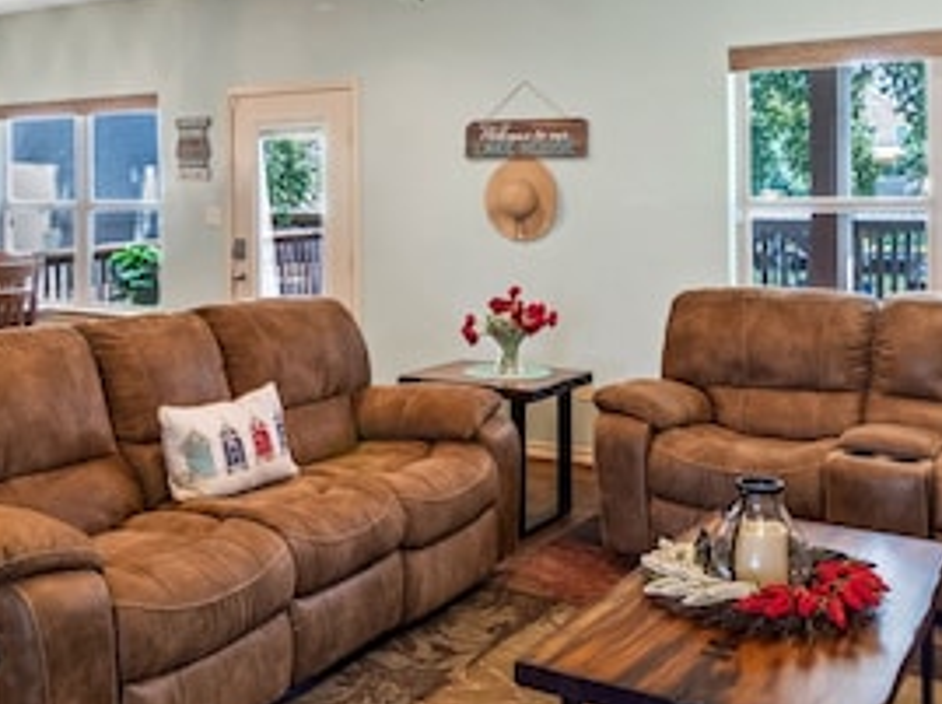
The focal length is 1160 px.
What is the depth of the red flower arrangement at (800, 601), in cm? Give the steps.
Opposite edges: (740, 632), (870, 562)
True span ≈ 30.1 cm
Span in the image = √((870 - 740)² + (632 - 562)²) = 148 px
Depth = focal length × true span / span in the image = 1160 × 30.1 / 148 = 235.9 cm
